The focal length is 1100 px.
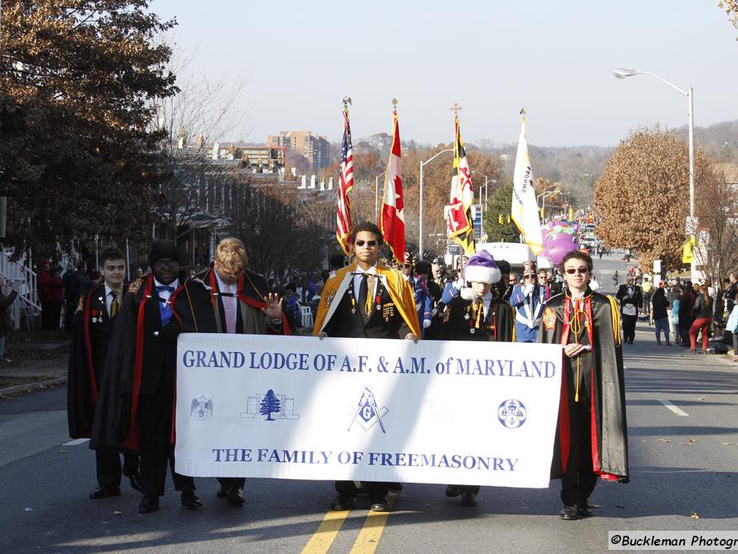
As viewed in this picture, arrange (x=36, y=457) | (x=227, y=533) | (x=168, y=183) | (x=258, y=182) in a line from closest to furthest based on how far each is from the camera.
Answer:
(x=227, y=533)
(x=36, y=457)
(x=168, y=183)
(x=258, y=182)

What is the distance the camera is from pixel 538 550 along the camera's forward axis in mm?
6704

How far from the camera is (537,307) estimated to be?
1113cm

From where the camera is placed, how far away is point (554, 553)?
21.8 ft

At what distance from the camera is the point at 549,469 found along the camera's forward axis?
24.2 ft

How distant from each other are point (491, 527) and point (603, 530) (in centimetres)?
74

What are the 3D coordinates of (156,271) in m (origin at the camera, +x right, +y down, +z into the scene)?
(-1.48, -0.04, 7.69)

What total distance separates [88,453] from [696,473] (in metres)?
5.58

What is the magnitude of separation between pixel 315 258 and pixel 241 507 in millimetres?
36867

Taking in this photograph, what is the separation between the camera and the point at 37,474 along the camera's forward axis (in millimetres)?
9384

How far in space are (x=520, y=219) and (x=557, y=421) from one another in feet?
35.5

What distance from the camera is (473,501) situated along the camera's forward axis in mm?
7948

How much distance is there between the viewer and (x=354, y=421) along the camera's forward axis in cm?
750

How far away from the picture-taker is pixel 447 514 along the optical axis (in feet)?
25.1

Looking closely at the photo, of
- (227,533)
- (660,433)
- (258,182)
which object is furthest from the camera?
(258,182)

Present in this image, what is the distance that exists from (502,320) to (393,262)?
12655 mm

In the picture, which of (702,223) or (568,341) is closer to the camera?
(568,341)

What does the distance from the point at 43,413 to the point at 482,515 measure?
844 centimetres

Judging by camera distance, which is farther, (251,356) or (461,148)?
(461,148)

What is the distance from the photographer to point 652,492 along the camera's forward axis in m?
8.63

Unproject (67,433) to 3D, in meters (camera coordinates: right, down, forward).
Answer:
(-3.33, 1.73, 12.14)

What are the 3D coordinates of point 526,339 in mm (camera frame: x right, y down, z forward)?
(1455, 574, 10184)

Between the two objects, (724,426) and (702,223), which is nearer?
(724,426)
